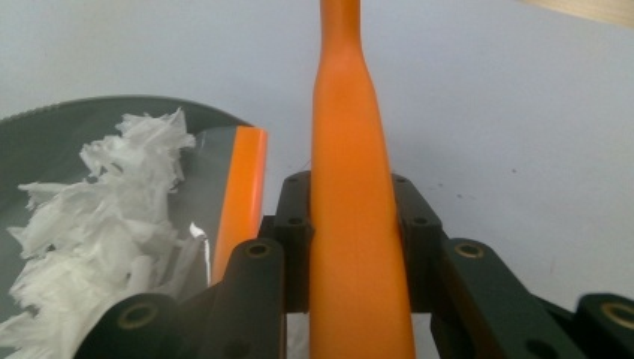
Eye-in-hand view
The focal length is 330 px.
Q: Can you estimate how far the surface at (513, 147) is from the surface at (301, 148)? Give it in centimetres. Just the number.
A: 12.0
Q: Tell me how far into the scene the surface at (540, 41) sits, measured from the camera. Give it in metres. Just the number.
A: 0.240
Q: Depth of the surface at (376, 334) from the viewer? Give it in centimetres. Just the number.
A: 7.1
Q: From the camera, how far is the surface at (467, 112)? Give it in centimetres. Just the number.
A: 19.8
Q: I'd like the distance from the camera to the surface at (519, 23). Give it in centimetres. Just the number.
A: 25.4
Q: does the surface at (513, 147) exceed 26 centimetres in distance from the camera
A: no
